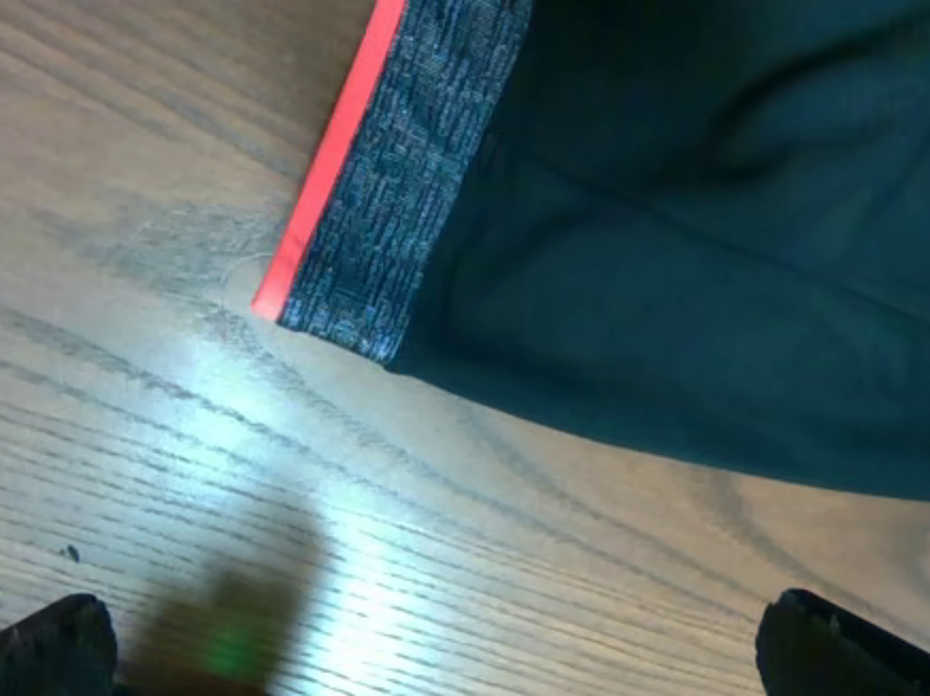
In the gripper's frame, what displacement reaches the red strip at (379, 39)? Left 0.017 meters, then up 0.074 meters, then forward 0.148 meters
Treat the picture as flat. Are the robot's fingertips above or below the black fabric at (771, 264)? Below
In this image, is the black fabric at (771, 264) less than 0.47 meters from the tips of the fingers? Yes
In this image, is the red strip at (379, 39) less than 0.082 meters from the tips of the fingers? No
